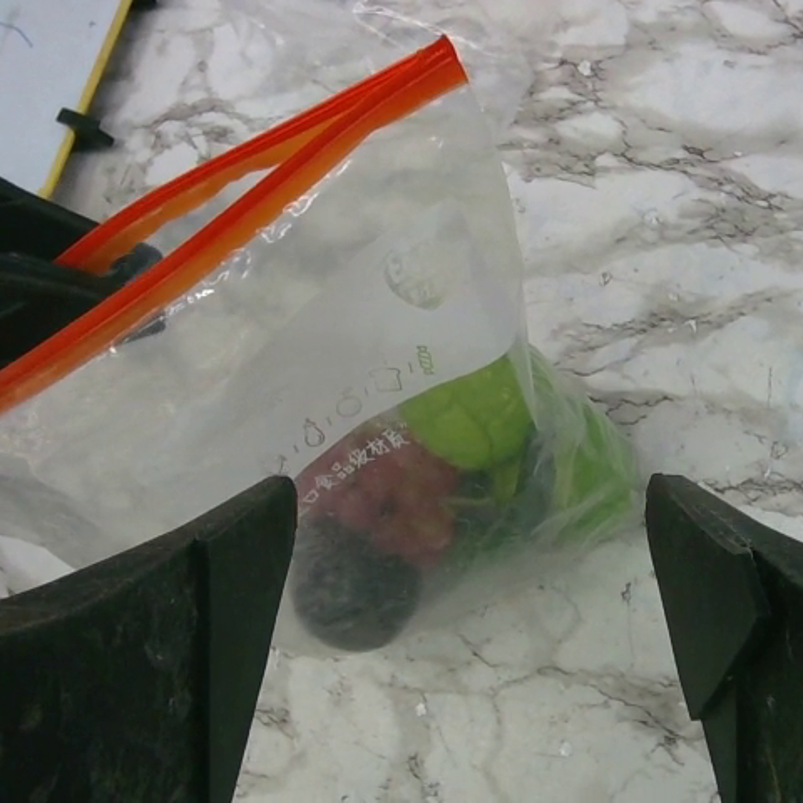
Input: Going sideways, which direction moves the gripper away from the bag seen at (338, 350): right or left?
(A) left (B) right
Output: B
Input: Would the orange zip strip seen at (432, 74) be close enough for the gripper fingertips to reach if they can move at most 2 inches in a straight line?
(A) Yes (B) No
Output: B
